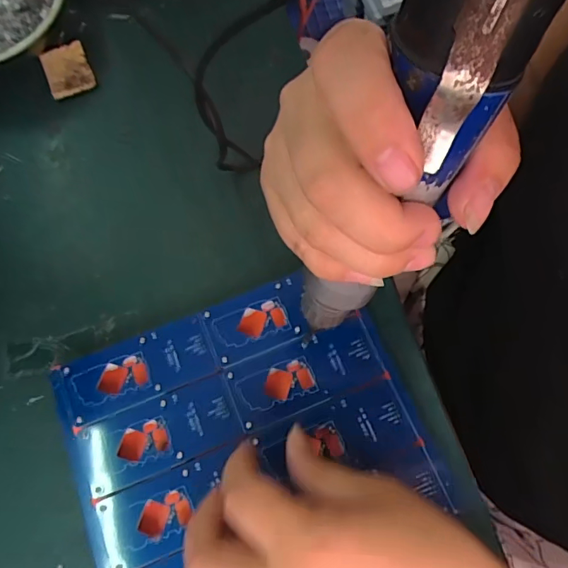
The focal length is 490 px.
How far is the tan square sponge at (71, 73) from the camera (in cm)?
38.7
